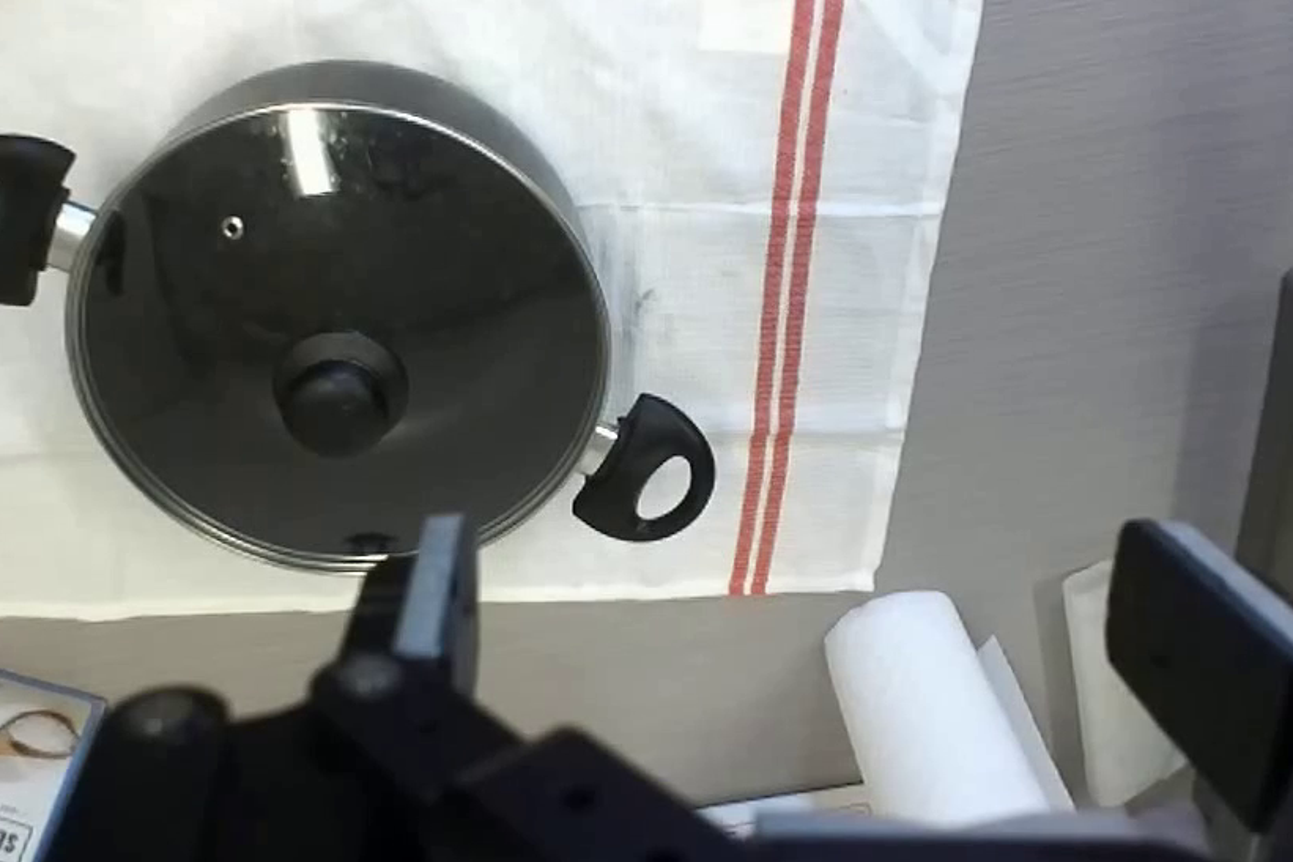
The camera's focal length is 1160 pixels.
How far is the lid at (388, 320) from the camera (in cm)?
54.9
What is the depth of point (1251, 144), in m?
0.610
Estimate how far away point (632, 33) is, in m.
0.568
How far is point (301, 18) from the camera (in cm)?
55.6
